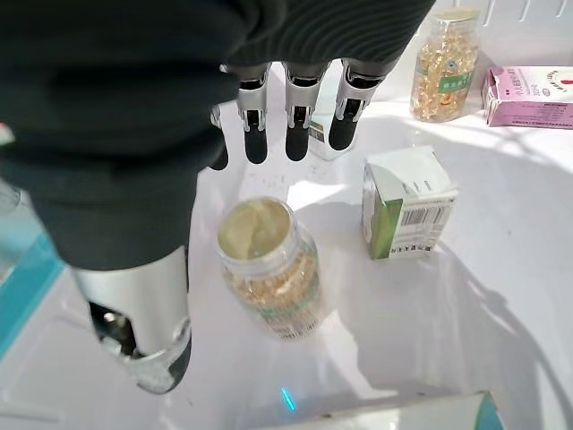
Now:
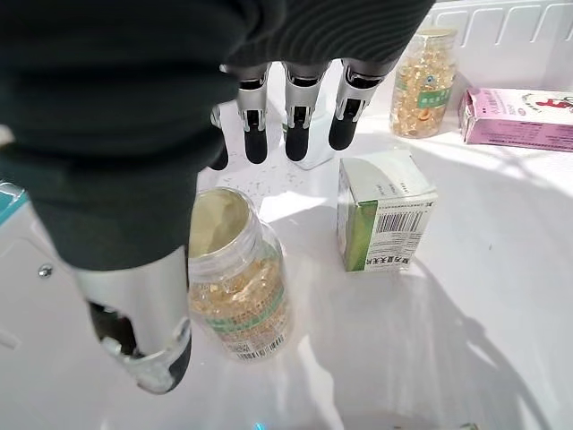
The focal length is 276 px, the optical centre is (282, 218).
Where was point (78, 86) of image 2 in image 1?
on the gripper
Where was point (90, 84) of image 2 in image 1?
on the gripper
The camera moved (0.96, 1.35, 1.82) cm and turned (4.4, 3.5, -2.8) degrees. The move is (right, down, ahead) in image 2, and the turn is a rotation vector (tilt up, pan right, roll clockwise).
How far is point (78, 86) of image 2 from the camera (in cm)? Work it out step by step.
Same point in image 1: it moves with the camera, so can't triangulate
Depth by eye ≈ 4.0 cm
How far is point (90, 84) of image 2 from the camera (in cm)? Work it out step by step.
Same point in image 1: it moves with the camera, so can't triangulate
Depth by eye ≈ 4.0 cm
